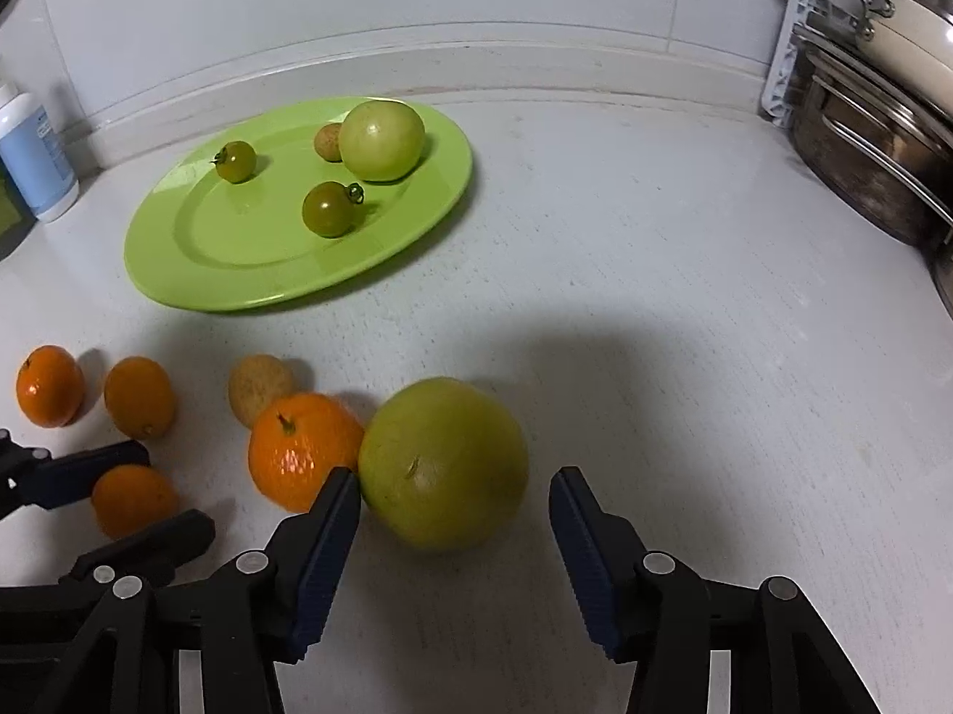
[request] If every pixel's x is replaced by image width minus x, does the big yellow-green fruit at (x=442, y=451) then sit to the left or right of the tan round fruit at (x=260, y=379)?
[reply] left
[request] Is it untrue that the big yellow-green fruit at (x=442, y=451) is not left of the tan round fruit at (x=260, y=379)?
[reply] no
